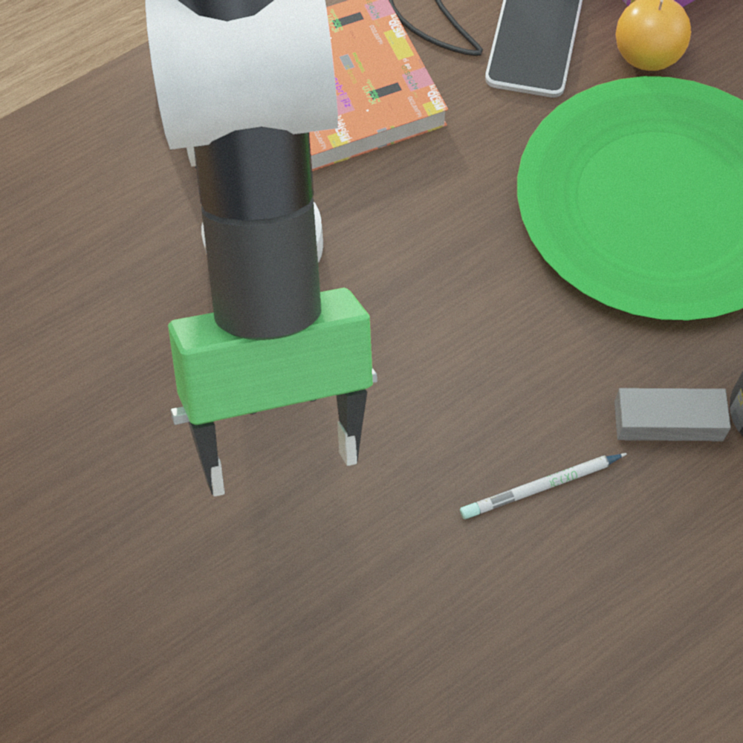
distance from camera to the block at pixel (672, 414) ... 95 cm
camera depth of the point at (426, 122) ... 109 cm
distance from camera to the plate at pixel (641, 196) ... 106 cm
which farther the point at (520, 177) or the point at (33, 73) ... The point at (33, 73)
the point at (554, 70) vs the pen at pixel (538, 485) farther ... The point at (554, 70)
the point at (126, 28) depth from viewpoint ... 208 cm
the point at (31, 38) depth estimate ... 207 cm
